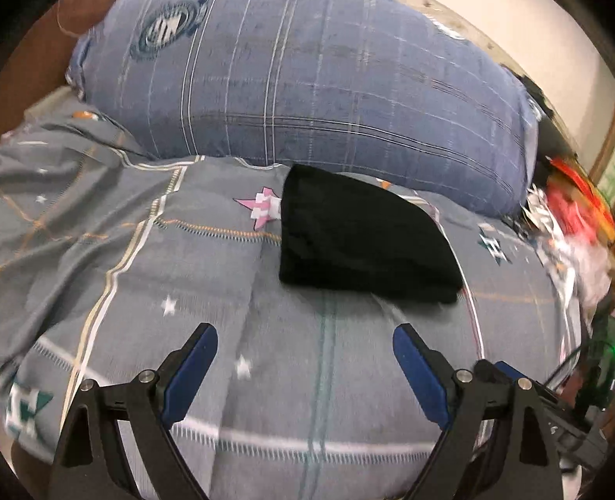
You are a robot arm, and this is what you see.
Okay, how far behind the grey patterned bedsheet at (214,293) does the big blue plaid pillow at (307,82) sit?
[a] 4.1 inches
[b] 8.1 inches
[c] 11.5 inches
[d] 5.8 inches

d

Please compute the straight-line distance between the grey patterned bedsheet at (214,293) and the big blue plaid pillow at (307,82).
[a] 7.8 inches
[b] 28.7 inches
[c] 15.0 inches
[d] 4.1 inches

c

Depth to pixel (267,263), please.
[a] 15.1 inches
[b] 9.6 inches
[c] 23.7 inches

b

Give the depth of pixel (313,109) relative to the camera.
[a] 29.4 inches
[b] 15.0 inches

b

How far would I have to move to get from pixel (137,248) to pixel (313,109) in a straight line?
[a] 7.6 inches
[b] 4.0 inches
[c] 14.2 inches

c

